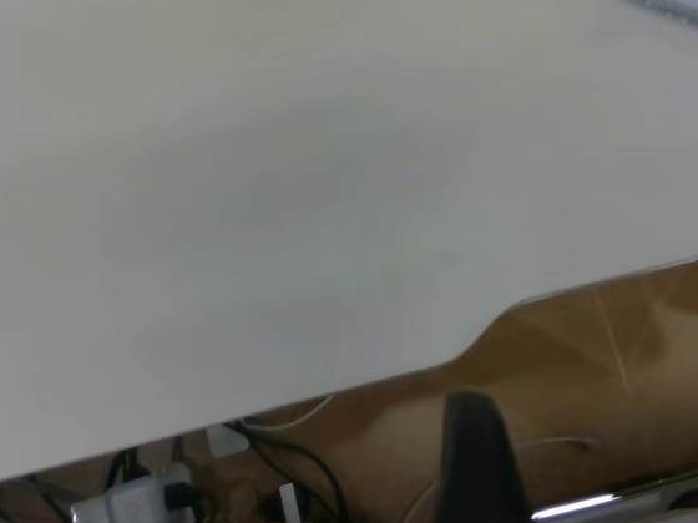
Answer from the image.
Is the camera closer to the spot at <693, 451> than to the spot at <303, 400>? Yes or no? No
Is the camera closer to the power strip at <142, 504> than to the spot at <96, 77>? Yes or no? No
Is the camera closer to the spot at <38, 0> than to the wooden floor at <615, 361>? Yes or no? Yes
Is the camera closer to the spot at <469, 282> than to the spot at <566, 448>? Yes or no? Yes
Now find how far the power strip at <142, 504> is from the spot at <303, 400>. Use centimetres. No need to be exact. 77
